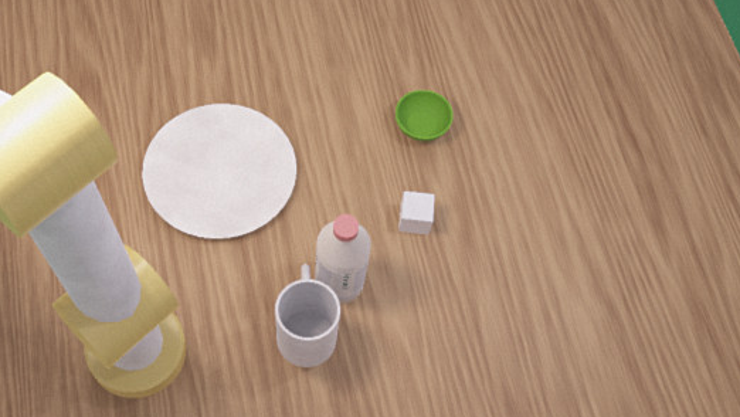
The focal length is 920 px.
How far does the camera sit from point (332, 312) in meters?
1.141

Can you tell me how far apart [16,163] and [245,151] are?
606 mm

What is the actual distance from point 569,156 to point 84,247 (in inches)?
29.58

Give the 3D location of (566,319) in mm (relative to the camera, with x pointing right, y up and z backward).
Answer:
(255, -146, -1219)

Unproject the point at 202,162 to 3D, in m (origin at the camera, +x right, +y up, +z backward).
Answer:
(-0.236, 0.065, -1.279)

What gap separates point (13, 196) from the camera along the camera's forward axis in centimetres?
69.8

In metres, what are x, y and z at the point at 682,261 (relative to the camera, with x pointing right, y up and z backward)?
(0.418, -0.072, -1.270)

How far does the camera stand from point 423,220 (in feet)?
4.013

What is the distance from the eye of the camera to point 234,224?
4.036 feet

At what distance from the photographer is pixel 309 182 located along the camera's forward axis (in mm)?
1283

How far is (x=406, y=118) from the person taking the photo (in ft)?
4.380

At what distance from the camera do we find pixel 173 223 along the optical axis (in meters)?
1.220

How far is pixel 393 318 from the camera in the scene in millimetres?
1200

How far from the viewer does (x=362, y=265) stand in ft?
3.664
